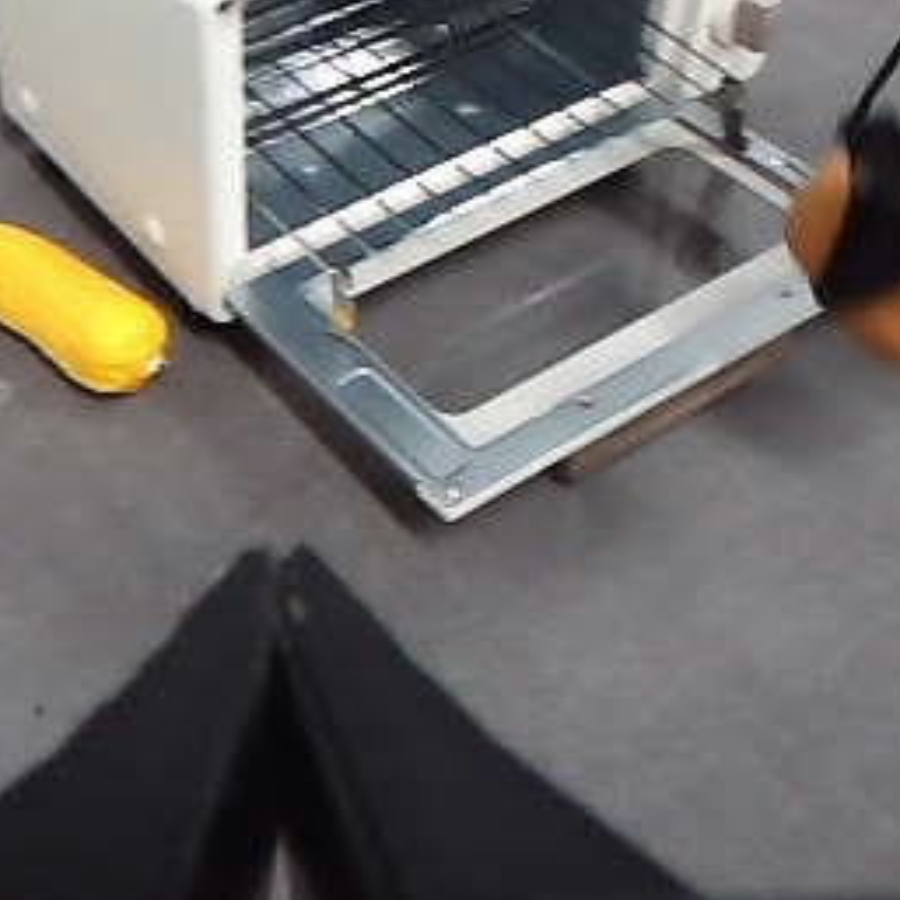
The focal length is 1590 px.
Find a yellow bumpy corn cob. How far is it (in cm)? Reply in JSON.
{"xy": [103, 337], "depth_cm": 69.5}
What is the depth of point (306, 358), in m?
0.678
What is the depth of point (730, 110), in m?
0.803
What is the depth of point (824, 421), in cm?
70.9
